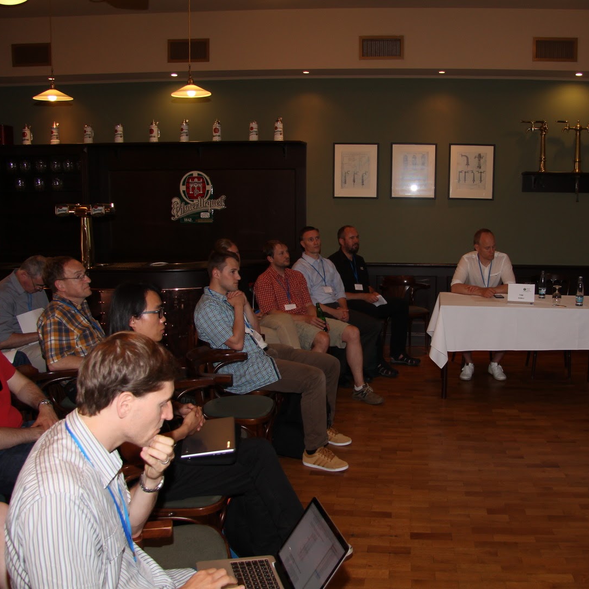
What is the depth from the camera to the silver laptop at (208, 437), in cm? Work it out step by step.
Opposite edges: (182, 441), (235, 435)
Real size parallel to the image plane: about 22.2 cm
Size in pixels = sqrt((235 - 182)^2 + (441 - 435)^2) = 53 px
Focal length: about 610 px
Distance from the camera = focal length * real size / size in pixels = 610 * 22.2 / 53 = 255.5 cm
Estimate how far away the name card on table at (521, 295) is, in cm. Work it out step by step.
Opposite edges: (506, 294), (535, 294)
Real size parallel to the image plane: about 23.4 cm
Size in pixels = 535 - 506 = 29 px
Distance from the camera = focal length * real size / size in pixels = 610 * 23.4 / 29 = 492.2 cm
